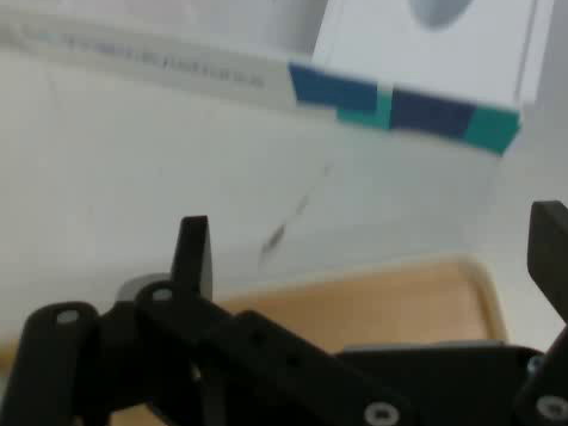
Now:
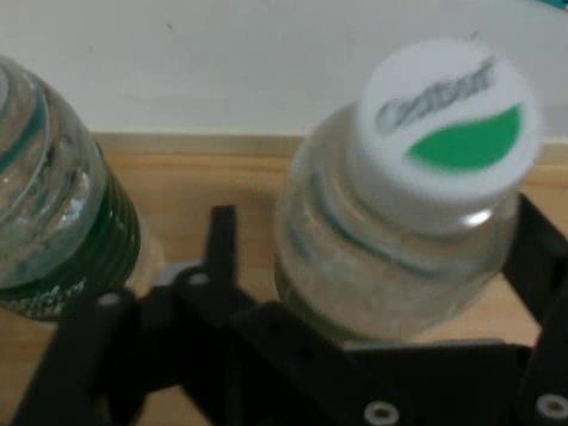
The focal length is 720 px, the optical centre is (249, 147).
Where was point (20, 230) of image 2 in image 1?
out of view
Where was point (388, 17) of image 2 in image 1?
[260, 165]
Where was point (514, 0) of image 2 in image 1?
[355, 129]
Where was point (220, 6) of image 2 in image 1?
[128, 184]
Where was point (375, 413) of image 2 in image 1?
on the gripper
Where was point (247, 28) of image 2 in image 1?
[152, 198]
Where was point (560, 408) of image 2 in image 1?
on the gripper
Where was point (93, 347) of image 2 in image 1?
on the gripper
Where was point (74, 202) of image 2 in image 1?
out of view
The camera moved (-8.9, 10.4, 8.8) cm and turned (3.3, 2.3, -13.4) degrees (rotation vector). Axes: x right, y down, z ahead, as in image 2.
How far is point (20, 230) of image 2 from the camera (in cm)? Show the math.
Same point in image 1: out of view, so can't triangulate
Estimated depth ≈ 19.0 cm
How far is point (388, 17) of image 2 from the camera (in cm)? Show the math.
Same point in image 1: (260, 165)
Lens distortion: small
Without the rotation = (260, 165) rotated by (-3.3, -2.3, 13.4) degrees = (222, 205)
Parallax in y = 205 - 17 = 188 px
Pixels from centre = 205 - 147 = 58 px
Depth = (focal length · move down - pixels from centre · move ahead) / parallax = (720 · 10.4 - 58 · 8.8) / 188 = (7488 - 510.4) / 188 = 6977.6 / 188 = 37.1 cm
